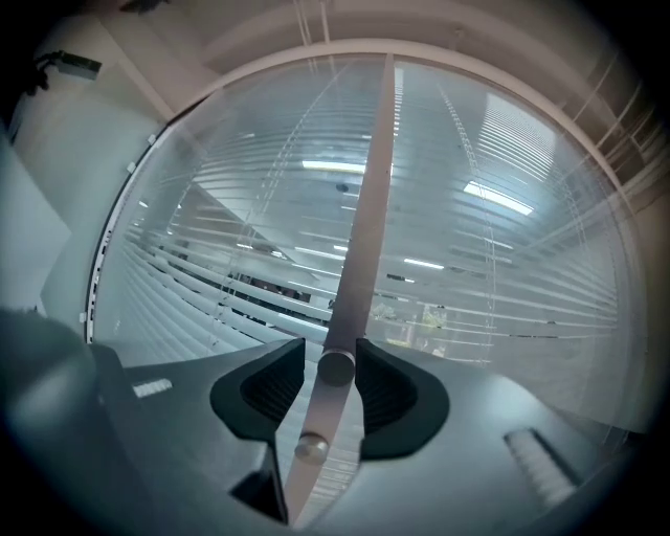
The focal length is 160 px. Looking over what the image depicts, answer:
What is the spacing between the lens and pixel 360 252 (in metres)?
0.14

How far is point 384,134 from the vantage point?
0.18m

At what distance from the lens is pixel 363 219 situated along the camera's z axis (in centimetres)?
14.9

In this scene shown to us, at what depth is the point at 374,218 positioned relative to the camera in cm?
14.9

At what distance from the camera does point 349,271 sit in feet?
0.45

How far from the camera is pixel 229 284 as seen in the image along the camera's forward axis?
21.3 cm

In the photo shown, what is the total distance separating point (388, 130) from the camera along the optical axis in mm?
183

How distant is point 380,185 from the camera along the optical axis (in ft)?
0.52

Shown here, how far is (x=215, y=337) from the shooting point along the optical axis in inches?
7.32
